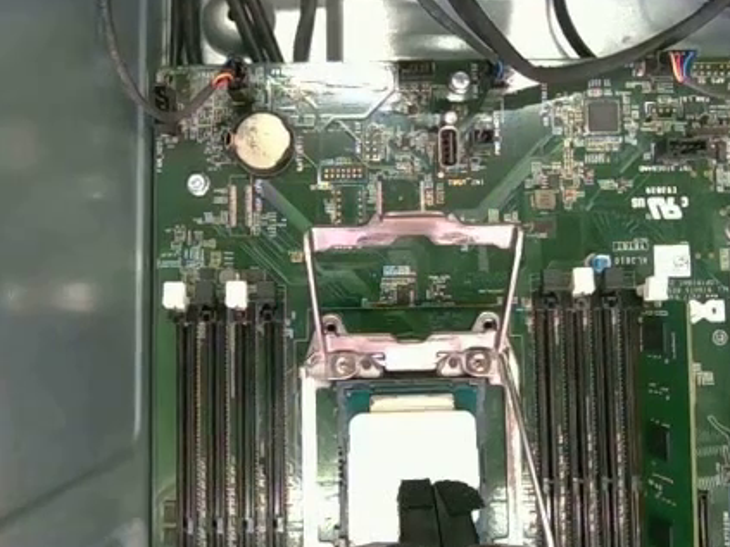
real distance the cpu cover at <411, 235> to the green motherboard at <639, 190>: 84 millimeters.
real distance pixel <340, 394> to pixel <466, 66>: 126 millimeters.
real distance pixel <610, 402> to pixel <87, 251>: 176 millimeters.
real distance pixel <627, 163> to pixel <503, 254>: 56 millimeters.
